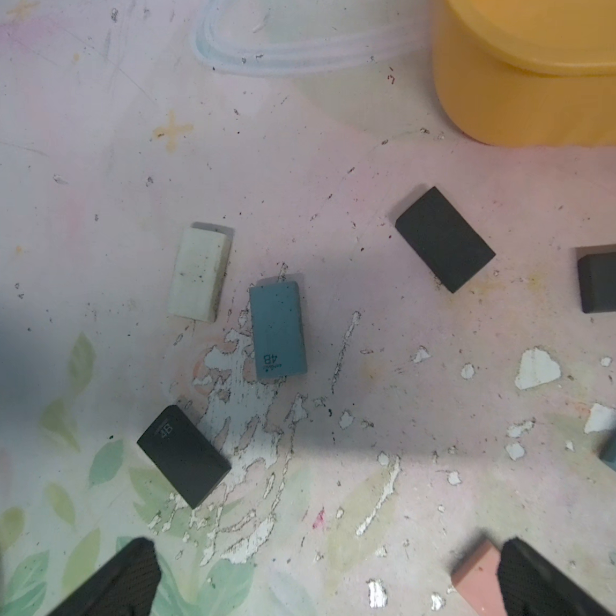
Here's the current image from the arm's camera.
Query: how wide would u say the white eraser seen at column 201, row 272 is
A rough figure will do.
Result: Approx. 3 cm.
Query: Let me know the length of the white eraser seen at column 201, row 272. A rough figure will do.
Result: Approx. 5 cm.
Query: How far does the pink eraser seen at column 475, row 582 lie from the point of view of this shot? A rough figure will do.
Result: Approx. 16 cm.
